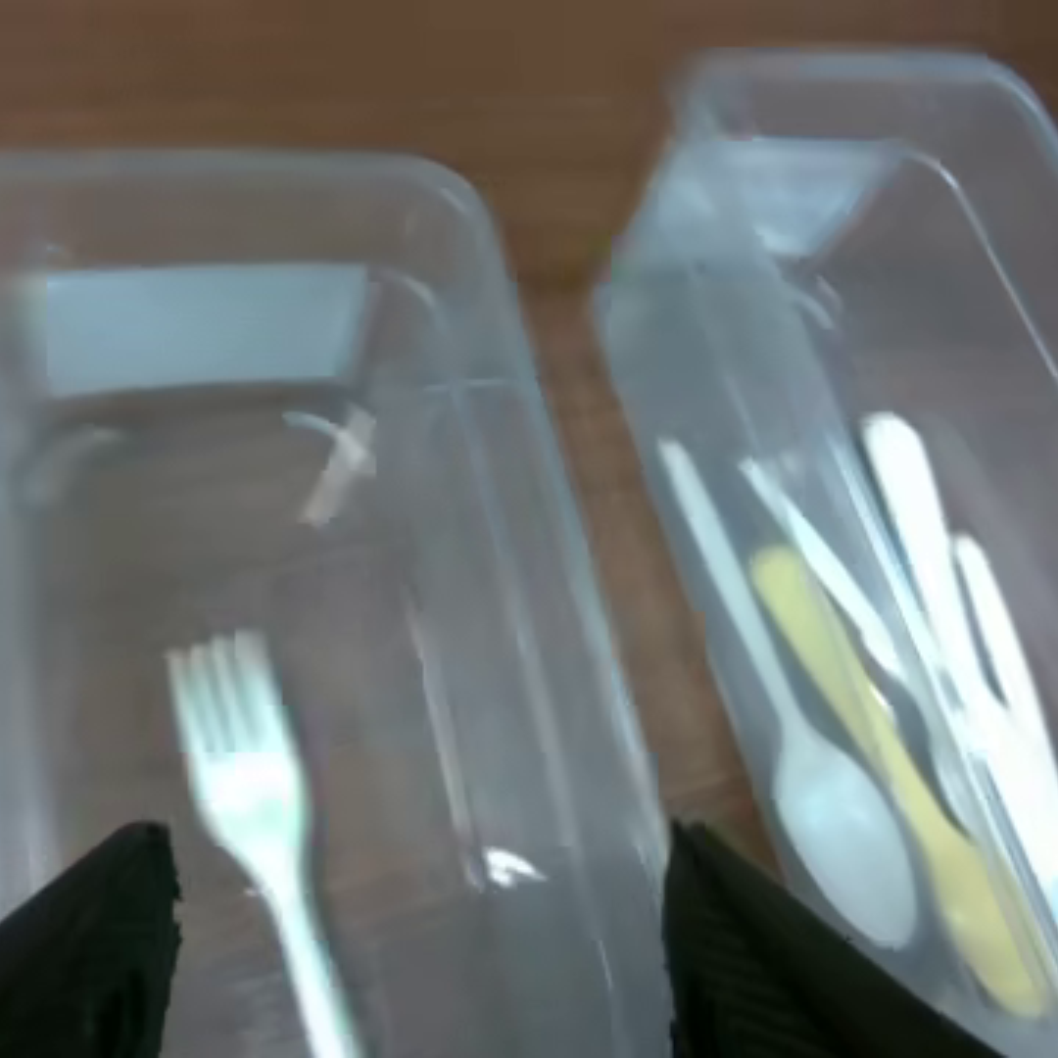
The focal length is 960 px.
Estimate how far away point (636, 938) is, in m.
0.27
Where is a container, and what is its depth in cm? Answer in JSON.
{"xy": [224, 439], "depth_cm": 29.9}
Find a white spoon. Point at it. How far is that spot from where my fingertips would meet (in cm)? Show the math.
Where the fingertips would meet: pixel (415, 869), depth: about 9.5 cm
White spoon: pixel (830, 803), depth: about 29.5 cm
Ahead = object depth - fingertip depth = 29.5 - 9.5 = 20.0 cm
Right of the fingertips: about 12.7 cm
Down from the fingertips: about 5.1 cm
Distance = sqrt(ahead^2 + right^2 + down^2) = sqrt(20.0^2 + 12.7^2 + 5.1^2) = 24.2 cm
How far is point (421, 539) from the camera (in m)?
0.30
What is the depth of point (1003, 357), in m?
0.32
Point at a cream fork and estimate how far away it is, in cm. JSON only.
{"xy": [230, 715], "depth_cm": 26.9}
